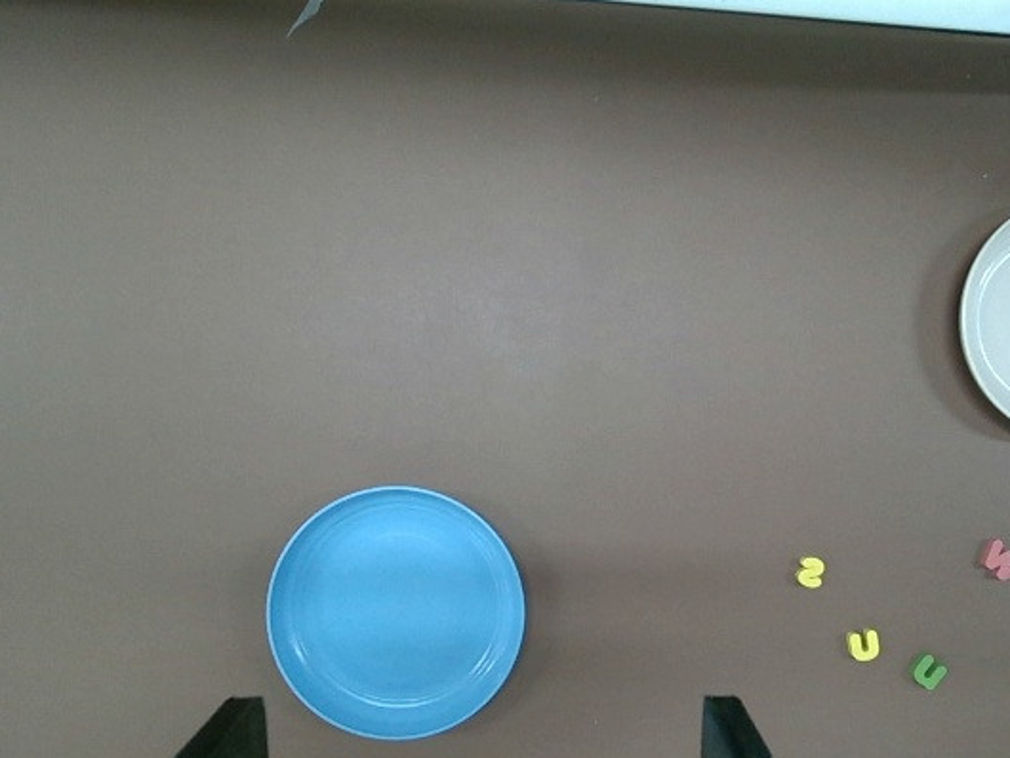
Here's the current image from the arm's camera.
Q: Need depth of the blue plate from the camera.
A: around 23.2 in
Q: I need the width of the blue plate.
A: around 7.8 in
